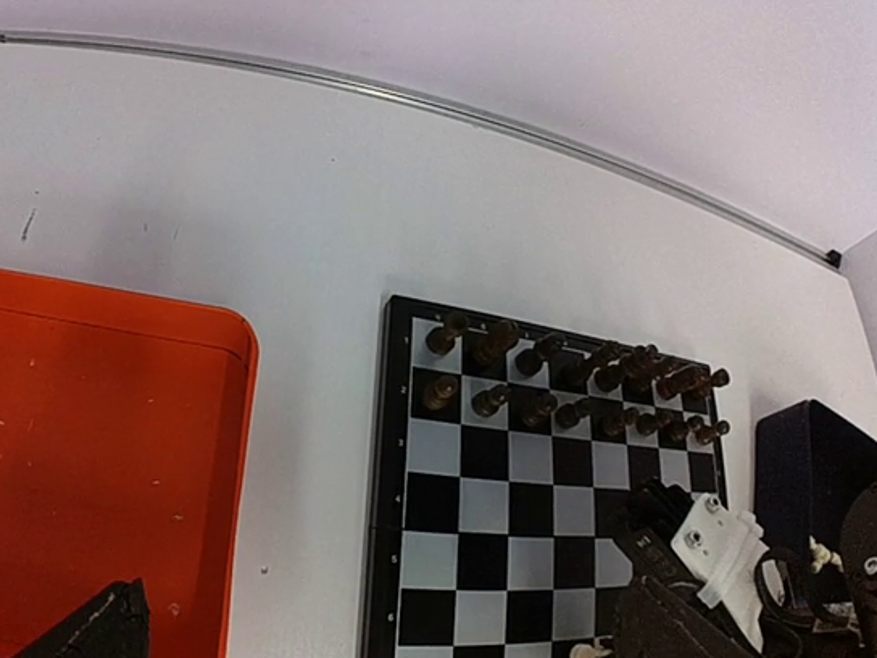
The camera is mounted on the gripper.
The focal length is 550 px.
Distance from the end of the fingers to the board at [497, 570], please.
21.9 cm
Distance from the end of the fingers to the orange tray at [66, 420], please.
24.5 cm
